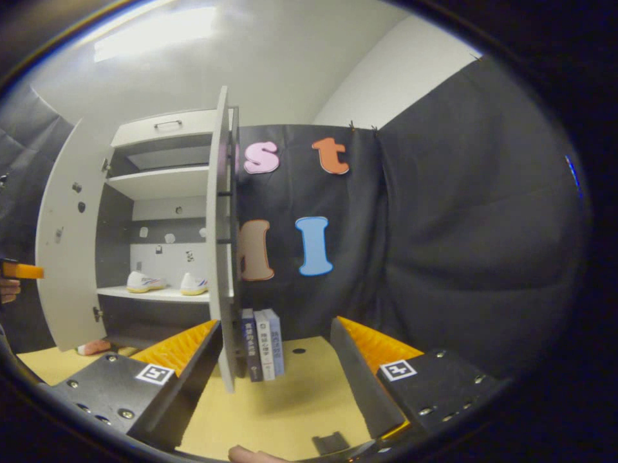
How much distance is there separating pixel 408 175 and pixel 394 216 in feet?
0.870

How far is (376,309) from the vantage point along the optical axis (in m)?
1.094

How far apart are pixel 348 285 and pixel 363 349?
0.970 meters

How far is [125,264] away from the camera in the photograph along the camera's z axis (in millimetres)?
633

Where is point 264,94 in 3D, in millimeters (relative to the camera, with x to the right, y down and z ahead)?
(-420, -1788, 1850)

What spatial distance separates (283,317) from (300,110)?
8.530 feet

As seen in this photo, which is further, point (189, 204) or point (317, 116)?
point (317, 116)

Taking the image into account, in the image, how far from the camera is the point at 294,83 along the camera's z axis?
1741 millimetres

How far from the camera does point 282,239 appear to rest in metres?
1.006

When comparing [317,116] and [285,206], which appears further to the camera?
[317,116]

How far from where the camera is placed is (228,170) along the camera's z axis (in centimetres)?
61.7

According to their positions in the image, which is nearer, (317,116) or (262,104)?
(262,104)

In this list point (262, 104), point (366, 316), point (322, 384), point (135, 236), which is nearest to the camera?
point (322, 384)

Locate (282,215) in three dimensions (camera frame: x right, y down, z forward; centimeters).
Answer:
(-12.9, -8.9, 102.0)

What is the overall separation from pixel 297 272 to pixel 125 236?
33.81 inches

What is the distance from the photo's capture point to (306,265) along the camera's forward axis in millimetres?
1009

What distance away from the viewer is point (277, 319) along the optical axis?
0.597 meters

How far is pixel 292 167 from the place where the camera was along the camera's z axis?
3.533 ft

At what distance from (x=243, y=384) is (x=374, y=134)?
167.8 centimetres

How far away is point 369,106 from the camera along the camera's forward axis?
1.346 metres

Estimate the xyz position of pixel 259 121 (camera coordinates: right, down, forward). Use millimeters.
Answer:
(-590, -1679, 2340)

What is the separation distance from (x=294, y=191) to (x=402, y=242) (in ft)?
2.102

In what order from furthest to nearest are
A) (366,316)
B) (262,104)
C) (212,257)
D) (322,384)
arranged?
1. (262,104)
2. (366,316)
3. (322,384)
4. (212,257)
